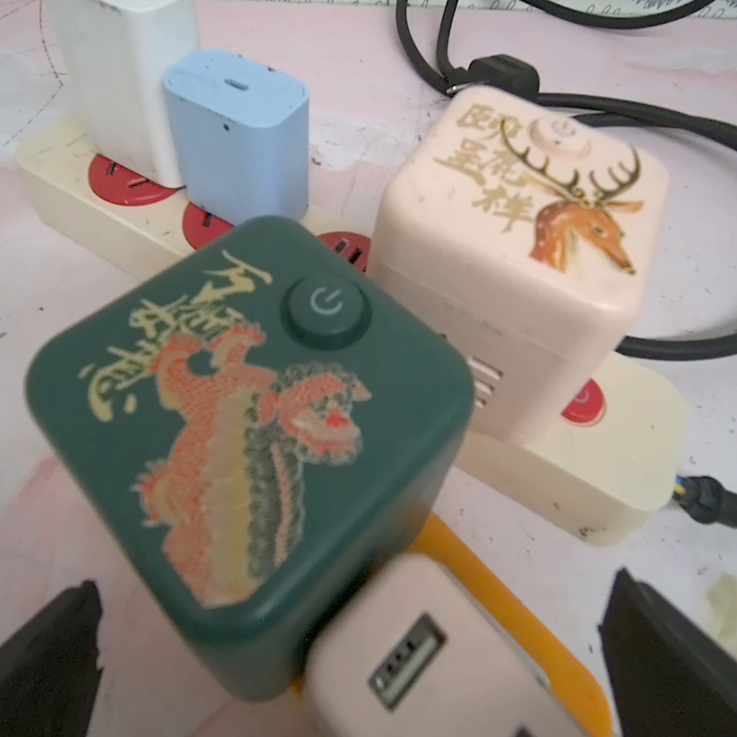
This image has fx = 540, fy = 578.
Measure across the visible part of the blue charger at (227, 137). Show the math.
True size ~ 4.3 cm
Edge pixels: (173, 137), (308, 137)
Size in pixels = 308 - 173 = 135 px
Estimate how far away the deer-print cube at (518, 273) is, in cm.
10.3
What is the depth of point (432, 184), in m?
0.112
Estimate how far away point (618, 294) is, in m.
0.101
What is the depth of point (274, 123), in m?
0.152
